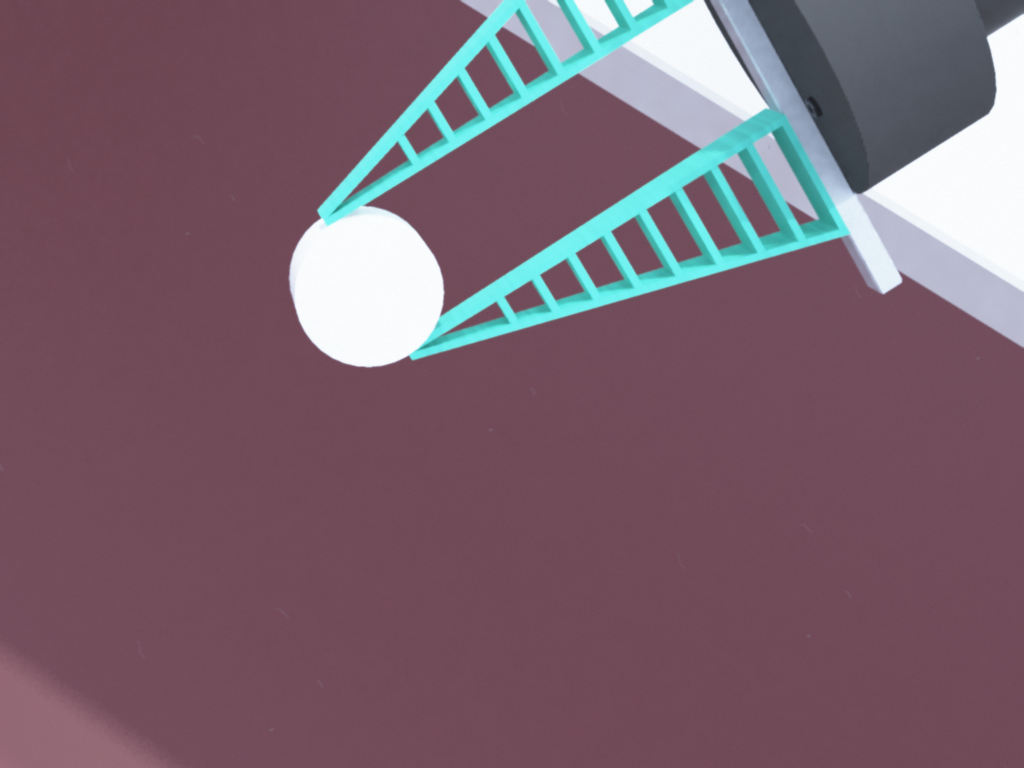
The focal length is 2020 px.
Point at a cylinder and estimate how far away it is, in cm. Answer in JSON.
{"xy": [366, 287], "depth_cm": 44.0}
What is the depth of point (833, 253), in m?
1.344
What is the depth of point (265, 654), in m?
1.179
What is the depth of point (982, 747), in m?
1.212
